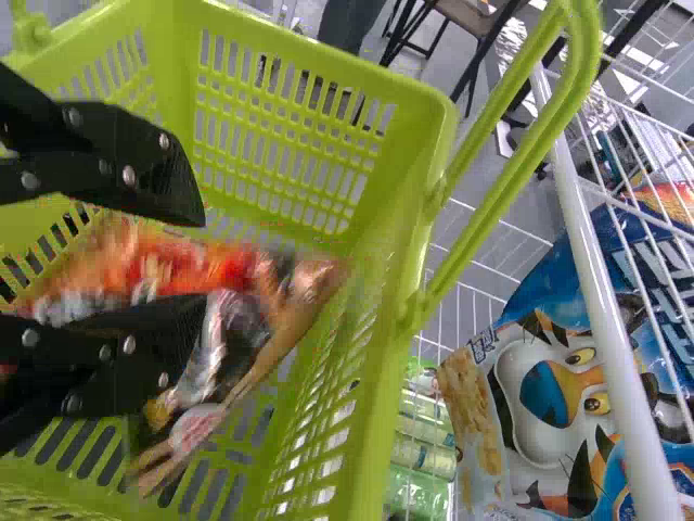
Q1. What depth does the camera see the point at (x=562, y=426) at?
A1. Maybe 0.330 m.

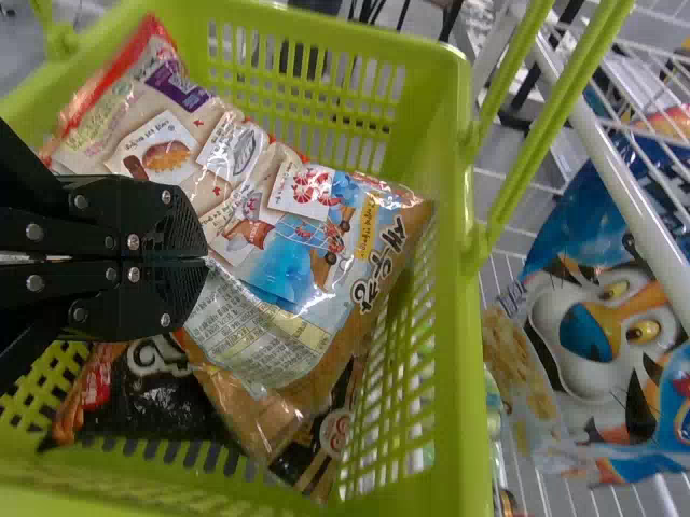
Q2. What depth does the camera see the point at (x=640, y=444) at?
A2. Maybe 0.307 m.

